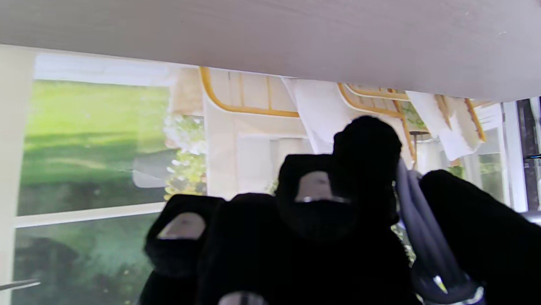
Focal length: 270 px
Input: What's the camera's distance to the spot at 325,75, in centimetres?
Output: 46.2 centimetres
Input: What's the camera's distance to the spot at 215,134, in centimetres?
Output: 42.1 centimetres
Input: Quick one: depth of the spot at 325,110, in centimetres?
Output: 53.7 centimetres
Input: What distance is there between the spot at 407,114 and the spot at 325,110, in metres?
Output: 0.272 metres
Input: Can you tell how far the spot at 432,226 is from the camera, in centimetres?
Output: 7.0 centimetres
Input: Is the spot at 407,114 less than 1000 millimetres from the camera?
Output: yes
